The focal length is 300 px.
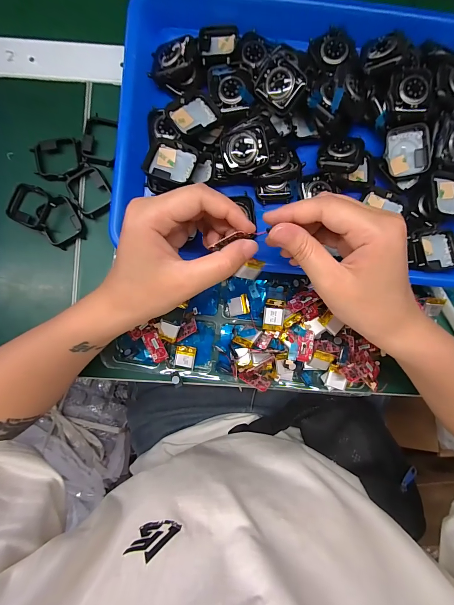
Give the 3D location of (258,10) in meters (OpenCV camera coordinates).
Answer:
(0.035, -0.296, 0.329)

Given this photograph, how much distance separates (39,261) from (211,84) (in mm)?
232

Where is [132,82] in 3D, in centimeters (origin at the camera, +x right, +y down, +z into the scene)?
(-8.0, -18.8, 28.0)

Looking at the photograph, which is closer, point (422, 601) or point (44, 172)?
point (422, 601)

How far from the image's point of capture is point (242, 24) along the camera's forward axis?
1.099 feet

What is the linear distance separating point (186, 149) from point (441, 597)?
36.9 cm

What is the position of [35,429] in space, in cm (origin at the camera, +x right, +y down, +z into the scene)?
(-50.5, 34.2, 80.5)

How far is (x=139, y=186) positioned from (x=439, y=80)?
0.922 feet

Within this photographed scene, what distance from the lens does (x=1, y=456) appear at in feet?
0.815

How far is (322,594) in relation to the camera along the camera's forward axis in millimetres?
165

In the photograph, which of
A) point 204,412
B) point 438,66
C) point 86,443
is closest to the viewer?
point 438,66

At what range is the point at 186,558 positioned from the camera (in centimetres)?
18.5

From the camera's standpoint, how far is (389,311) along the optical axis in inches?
7.58

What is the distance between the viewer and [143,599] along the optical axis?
0.522 feet

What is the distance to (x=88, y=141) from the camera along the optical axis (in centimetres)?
31.4

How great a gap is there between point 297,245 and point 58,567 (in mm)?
256

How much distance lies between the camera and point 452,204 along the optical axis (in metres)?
0.268

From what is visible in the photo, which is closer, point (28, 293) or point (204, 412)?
point (28, 293)

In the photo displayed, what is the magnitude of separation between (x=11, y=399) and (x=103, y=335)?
92 millimetres

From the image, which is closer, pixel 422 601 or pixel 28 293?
pixel 422 601

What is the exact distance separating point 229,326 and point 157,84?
0.771 ft

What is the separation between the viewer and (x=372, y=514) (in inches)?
9.10

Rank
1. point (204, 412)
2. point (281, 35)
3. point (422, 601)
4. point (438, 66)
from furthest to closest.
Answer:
point (204, 412) > point (281, 35) > point (438, 66) > point (422, 601)
